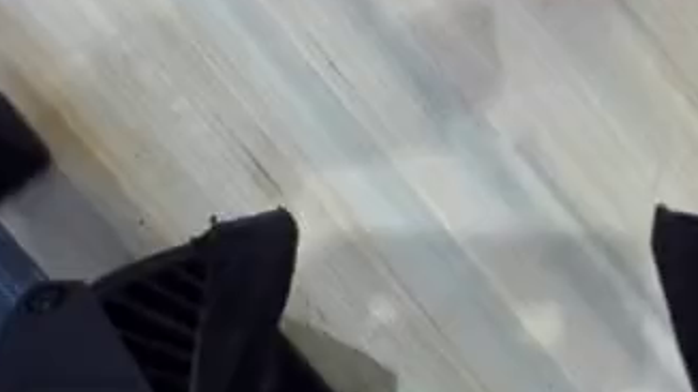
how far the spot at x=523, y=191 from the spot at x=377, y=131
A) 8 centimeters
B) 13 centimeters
A) 8 centimeters

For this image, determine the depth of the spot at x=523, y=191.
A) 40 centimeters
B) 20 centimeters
A) 40 centimeters

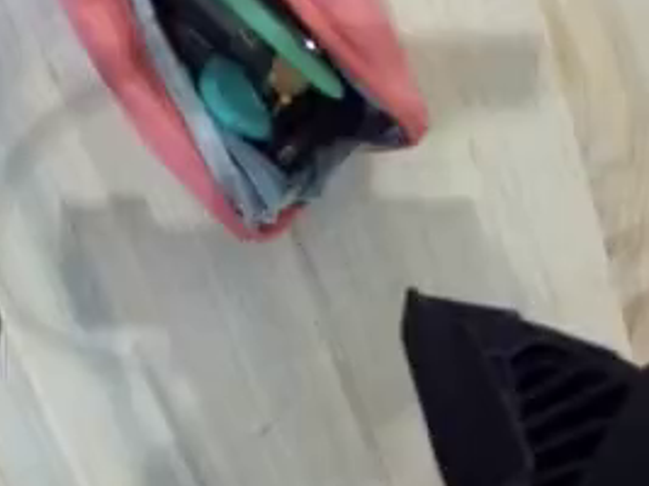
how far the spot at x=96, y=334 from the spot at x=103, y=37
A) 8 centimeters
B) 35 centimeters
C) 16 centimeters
C) 16 centimeters

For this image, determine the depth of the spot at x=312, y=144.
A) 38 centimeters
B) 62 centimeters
A) 38 centimeters

